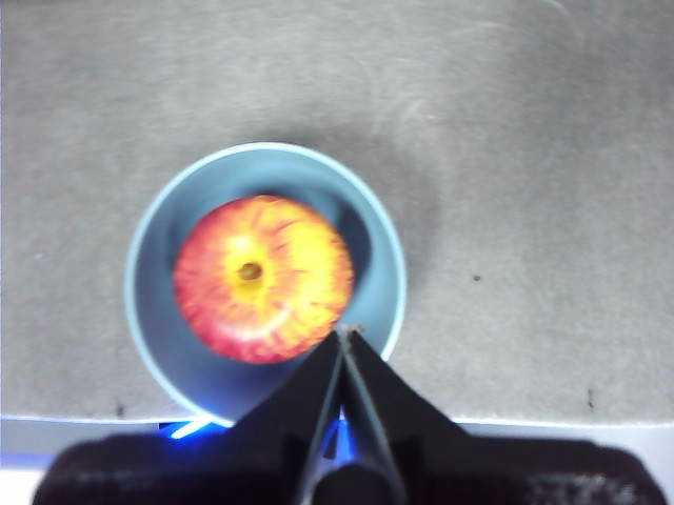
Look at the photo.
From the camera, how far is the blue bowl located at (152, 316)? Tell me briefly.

In camera coordinates, the blue bowl located at (152, 316) has a depth of 21.4 centimetres.

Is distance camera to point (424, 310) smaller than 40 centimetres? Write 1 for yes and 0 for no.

1

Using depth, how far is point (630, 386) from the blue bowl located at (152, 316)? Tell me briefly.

The distance of point (630, 386) from the blue bowl located at (152, 316) is about 22.7 centimetres.

